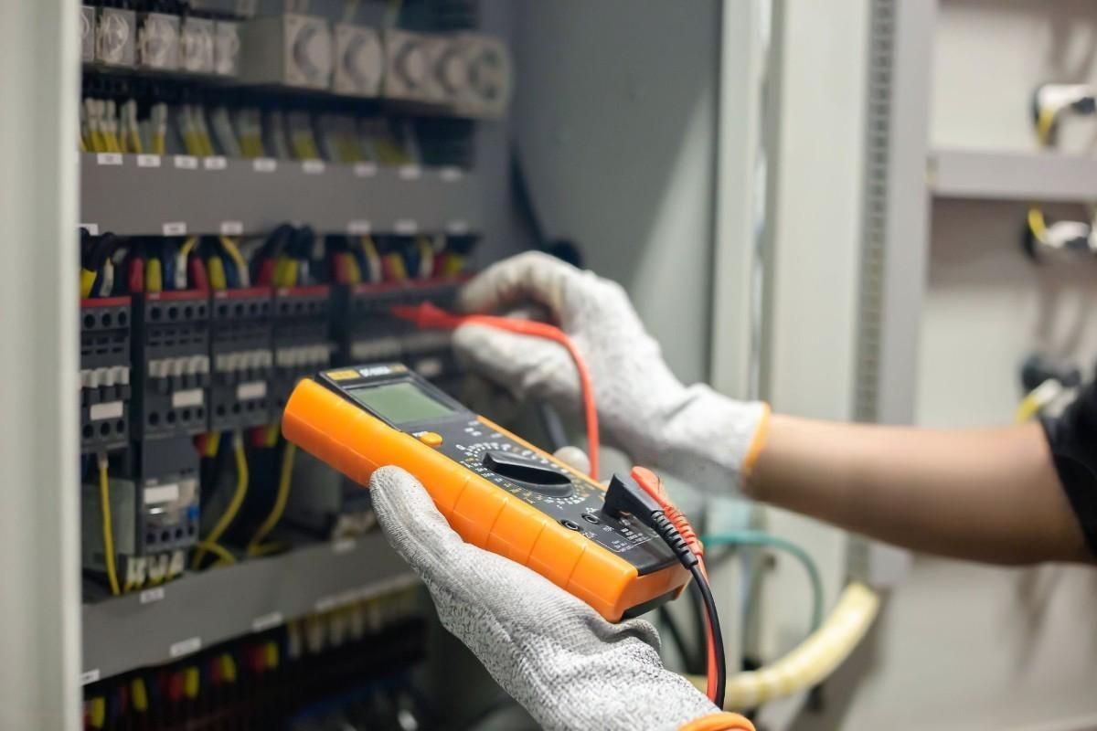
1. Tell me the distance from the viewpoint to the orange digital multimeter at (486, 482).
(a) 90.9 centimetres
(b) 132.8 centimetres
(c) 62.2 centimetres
(c)
